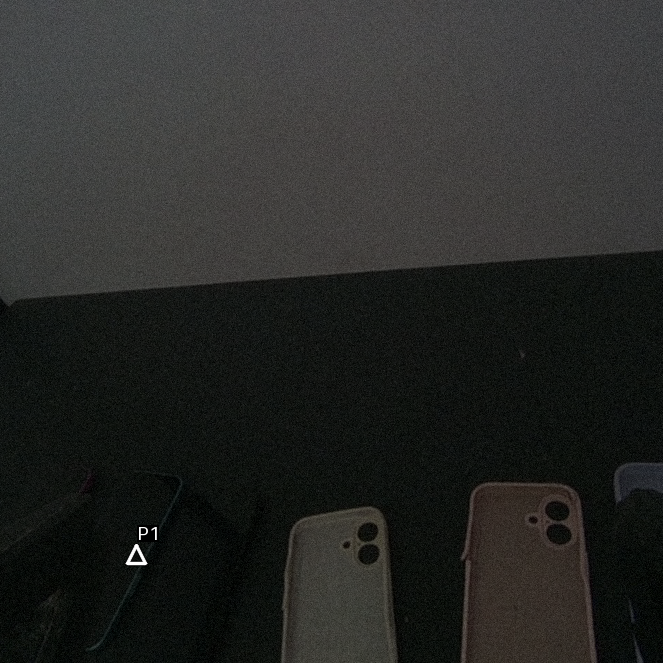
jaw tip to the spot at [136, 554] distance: 41.6 cm.
